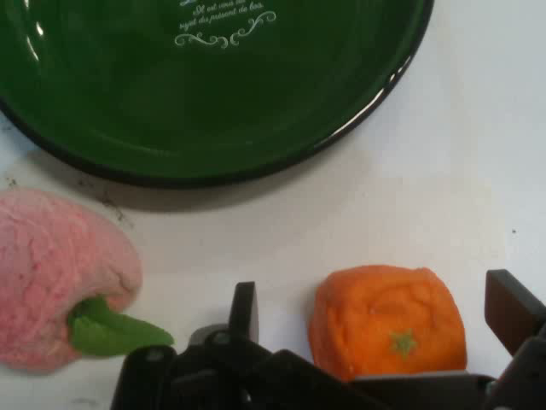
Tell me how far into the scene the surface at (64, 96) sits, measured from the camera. About 25cm
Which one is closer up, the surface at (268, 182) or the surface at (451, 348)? The surface at (451, 348)
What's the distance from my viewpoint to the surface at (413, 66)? About 26cm
